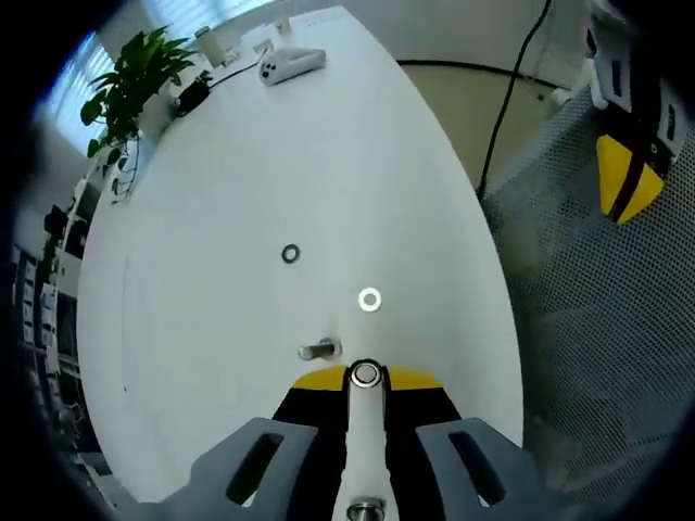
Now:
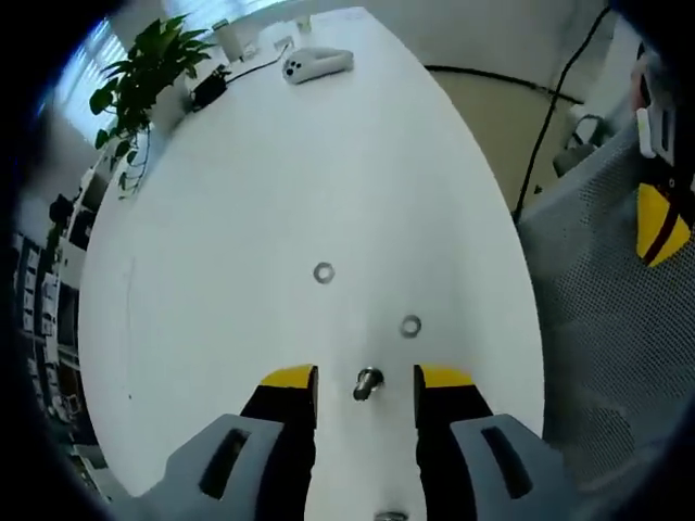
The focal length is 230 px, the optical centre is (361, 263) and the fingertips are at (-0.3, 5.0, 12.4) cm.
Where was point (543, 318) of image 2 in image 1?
[516, 304]
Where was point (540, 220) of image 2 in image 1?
[504, 194]
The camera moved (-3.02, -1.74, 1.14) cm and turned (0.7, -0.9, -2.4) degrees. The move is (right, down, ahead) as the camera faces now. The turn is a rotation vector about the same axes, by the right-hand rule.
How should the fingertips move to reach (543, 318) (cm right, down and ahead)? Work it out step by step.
Same point in image 1: (516, 304)
Lens distortion: too large to triangulate
Estimated depth ≈ 18.2 cm
Right of the camera ≈ 19.3 cm
Down from the camera ≈ 5.8 cm
Offset = (right, down, depth) − fingertips = (19.3, 5.8, 18.2) − (-0.3, 5.0, 12.4) = (19.6, 0.8, 5.8) cm
Between the fingers? no
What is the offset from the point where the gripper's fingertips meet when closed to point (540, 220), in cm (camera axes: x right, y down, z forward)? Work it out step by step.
Same point in image 1: (504, 194)
Lens distortion: too large to triangulate
Estimated depth ≈ 17.3 cm
Right of the camera ≈ 17.6 cm
Down from the camera ≈ -4.2 cm
Offset = (right, down, depth) − fingertips = (17.6, -4.2, 17.3) − (-0.3, 5.0, 12.4) = (17.9, -9.2, 4.9) cm
Between the fingers? no
